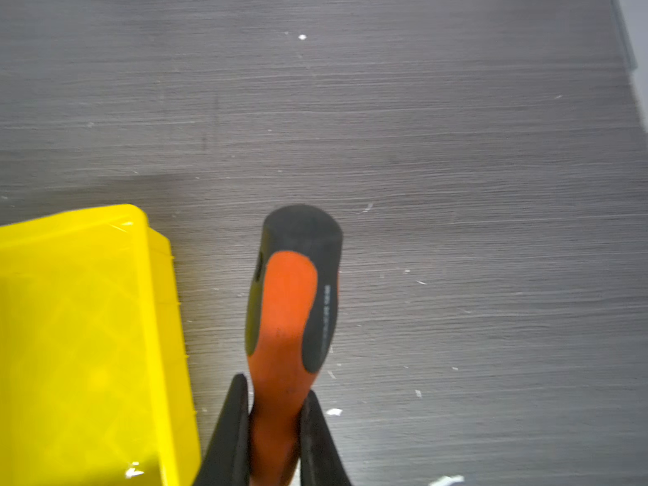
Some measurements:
[request] When you look at this picture and think about how far things are from the camera, which would you say is nearer, pixel 167,173 or pixel 383,67?
[reply] Should be pixel 167,173.
[request] I want to know how far pixel 214,167 is from the camera. Report lengths in inches.
[reply] Pixel 214,167 sits about 11.1 in away.
[request] How far back from the lens is pixel 406,213, in inches?
[reply] Approximately 11.6 in.
